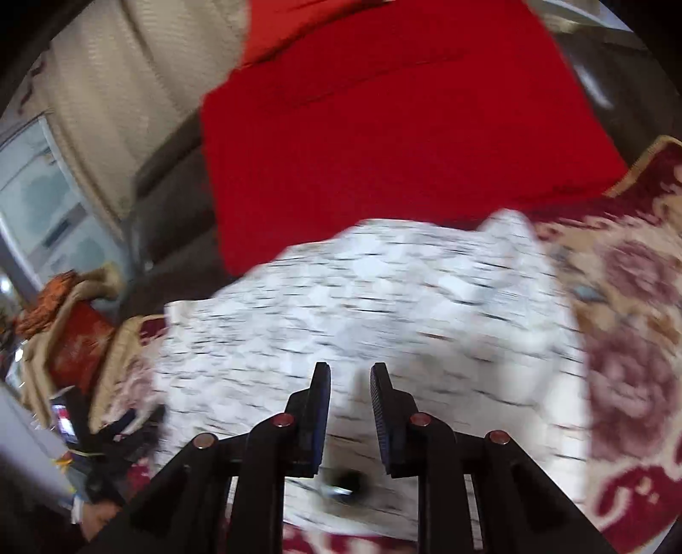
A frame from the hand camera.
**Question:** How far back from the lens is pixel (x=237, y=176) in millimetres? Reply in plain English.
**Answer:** The image puts pixel (x=237, y=176) at a depth of 494 millimetres.

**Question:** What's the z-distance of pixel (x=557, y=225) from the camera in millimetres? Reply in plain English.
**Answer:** The range from the camera to pixel (x=557, y=225) is 283 millimetres.

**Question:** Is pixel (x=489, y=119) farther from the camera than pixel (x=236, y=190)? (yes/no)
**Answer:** No.

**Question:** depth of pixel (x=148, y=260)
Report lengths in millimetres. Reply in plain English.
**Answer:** In this image, the depth of pixel (x=148, y=260) is roughly 737 millimetres.

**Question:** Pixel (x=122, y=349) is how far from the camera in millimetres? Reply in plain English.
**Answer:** Pixel (x=122, y=349) sits 607 millimetres from the camera.

